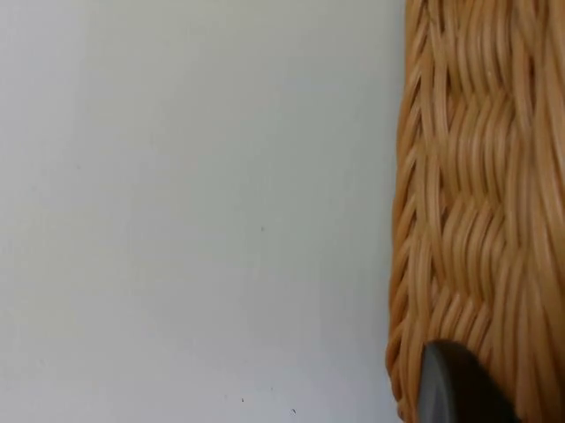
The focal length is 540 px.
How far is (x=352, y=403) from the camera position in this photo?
22.5cm

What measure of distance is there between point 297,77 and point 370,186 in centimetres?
5.5

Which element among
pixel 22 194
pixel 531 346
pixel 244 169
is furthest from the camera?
pixel 244 169

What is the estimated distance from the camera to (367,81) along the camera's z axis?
231 millimetres

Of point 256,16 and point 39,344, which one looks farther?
point 256,16

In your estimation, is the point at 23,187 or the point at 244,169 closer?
the point at 23,187

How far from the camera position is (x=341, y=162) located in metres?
0.225

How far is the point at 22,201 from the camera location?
172 millimetres

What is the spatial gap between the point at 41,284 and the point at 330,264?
108 millimetres

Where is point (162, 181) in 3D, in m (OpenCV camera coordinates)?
(-0.044, -0.014, 0.192)

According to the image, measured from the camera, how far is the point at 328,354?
0.221 metres

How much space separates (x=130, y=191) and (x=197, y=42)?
0.060 metres

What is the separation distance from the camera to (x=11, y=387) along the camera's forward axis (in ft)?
0.553

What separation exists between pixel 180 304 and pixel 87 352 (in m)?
0.034

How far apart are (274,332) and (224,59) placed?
106mm

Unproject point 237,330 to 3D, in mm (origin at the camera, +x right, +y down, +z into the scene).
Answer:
(-18, 41, 203)

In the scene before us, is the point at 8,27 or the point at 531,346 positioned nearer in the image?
the point at 531,346

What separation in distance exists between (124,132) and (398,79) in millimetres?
119

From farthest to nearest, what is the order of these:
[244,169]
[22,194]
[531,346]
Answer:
[244,169] > [22,194] > [531,346]

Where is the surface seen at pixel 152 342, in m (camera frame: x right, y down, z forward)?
(-0.046, 0.042, 0.189)

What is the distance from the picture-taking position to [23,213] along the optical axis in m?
0.172

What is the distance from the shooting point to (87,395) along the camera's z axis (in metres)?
0.178

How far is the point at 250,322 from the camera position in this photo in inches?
8.10
